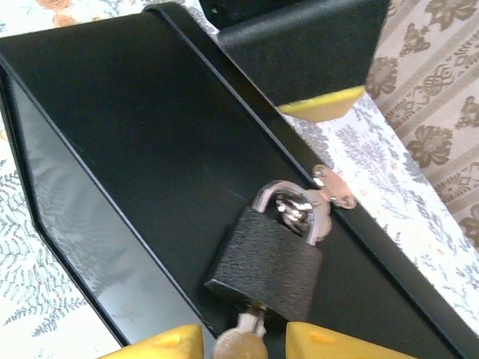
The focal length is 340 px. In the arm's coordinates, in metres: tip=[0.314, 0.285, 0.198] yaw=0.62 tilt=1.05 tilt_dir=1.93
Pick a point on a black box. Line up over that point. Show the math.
Black box: pixel (134, 131)
Where the gripper would land: (243, 340)
Gap right in the picture ~ -0.038 m
Gap up in the picture ~ 0.067 m
Picture right, in the arm's axes = (cos(yaw), sin(yaw)) = (cos(0.62), sin(0.62)) = (0.814, 0.581)
Picture up, in the arm's axes = (-sin(yaw), cos(yaw)) = (-0.581, 0.814)
Move = gap right * picture right + gap up * picture up = -0.038 * (0.814, 0.581) + 0.067 * (-0.581, 0.814) = (-0.070, 0.032) m
Goal = tip + move = (0.314, 0.285) + (-0.070, 0.032) = (0.244, 0.317) m
Length of the move = sqrt((-0.070)**2 + 0.032**2) = 0.077 m
Lined up before the move (within 0.02 m)? 0.077 >= 0.02, so no
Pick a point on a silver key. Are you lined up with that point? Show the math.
Silver key: pixel (240, 354)
Where the gripper would land: (243, 340)
Gap right in the picture ~ 0.000 m
Gap up in the picture ~ -0.004 m
Picture right, in the arm's axes = (cos(yaw), sin(yaw)) = (cos(0.62), sin(0.62)) = (0.814, 0.581)
Picture up, in the arm's axes = (-sin(yaw), cos(yaw)) = (-0.581, 0.814)
Move = gap right * picture right + gap up * picture up = 0.000 * (0.814, 0.581) + (-0.004) * (-0.581, 0.814) = (0.002, -0.003) m
Goal = tip + move = (0.314, 0.285) + (0.002, -0.003) = (0.316, 0.282) m
Length of the move = sqrt(0.002**2 + (-0.003)**2) = 0.004 m
Lined up (within 0.02 m)? 0.004 < 0.02, so yes
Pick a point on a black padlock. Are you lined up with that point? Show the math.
Black padlock: pixel (267, 266)
Where the gripper would land: (243, 340)
Gap right in the picture ~ 0.007 m
Gap up in the picture ~ 0.021 m
Picture right, in the arm's axes = (cos(yaw), sin(yaw)) = (cos(0.62), sin(0.62)) = (0.814, 0.581)
Picture up, in the arm's axes = (-sin(yaw), cos(yaw)) = (-0.581, 0.814)
Move = gap right * picture right + gap up * picture up = 0.007 * (0.814, 0.581) + 0.021 * (-0.581, 0.814) = (-0.007, 0.021) m
Goal = tip + move = (0.314, 0.285) + (-0.007, 0.021) = (0.307, 0.306) m
Length of the move = sqrt((-0.007)**2 + 0.021**2) = 0.022 m
Lined up (within 0.02 m)? 0.022 >= 0.02, so no
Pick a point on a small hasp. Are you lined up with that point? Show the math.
Small hasp: pixel (330, 188)
Where the gripper would land: (243, 340)
Gap right in the picture ~ 0.039 m
Gap up in the picture ~ 0.061 m
Picture right, in the arm's axes = (cos(yaw), sin(yaw)) = (cos(0.62), sin(0.62)) = (0.814, 0.581)
Picture up, in the arm's axes = (-sin(yaw), cos(yaw)) = (-0.581, 0.814)
Move = gap right * picture right + gap up * picture up = 0.039 * (0.814, 0.581) + 0.061 * (-0.581, 0.814) = (-0.004, 0.072) m
Goal = tip + move = (0.314, 0.285) + (-0.004, 0.072) = (0.310, 0.357) m
Length of the move = sqrt((-0.004)**2 + 0.072**2) = 0.072 m
Lined up (within 0.02 m)? 0.072 >= 0.02, so no
